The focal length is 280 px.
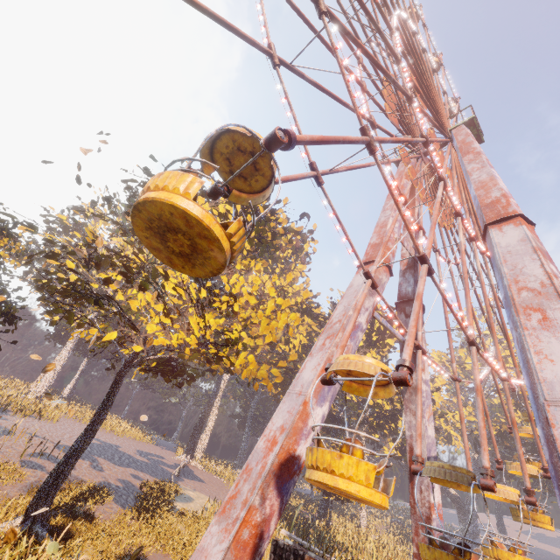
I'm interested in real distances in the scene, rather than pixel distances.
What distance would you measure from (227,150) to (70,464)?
1474cm

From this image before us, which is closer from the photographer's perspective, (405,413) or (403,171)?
(405,413)

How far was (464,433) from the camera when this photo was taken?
1330cm

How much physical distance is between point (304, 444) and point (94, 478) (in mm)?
17830

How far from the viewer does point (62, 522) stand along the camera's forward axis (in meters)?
11.8

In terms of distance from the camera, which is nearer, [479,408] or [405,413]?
[479,408]

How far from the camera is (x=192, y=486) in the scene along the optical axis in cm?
2583

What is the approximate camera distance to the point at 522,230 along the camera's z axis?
9.98 meters

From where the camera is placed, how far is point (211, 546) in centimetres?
727

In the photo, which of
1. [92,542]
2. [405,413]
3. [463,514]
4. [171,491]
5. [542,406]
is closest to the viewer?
[542,406]

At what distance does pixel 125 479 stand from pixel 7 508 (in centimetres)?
946

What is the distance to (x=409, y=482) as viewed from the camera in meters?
14.9

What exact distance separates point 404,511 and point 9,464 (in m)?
83.5

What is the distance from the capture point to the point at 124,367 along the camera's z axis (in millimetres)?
14445

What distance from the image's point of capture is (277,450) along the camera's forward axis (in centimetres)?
852

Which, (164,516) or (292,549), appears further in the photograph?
(164,516)

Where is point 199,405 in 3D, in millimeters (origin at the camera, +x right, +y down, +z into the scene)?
(-20659, 32400, 72250)

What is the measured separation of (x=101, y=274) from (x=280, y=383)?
100ft

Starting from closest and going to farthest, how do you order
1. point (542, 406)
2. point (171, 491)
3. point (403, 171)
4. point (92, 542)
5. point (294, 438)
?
point (542, 406) → point (294, 438) → point (92, 542) → point (403, 171) → point (171, 491)

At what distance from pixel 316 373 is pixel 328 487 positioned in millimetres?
5002

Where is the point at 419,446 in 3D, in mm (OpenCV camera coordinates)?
(4930, 5888, 9891)

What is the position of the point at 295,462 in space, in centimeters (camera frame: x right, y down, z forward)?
(47, 556, 854)

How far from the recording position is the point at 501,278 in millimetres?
8984
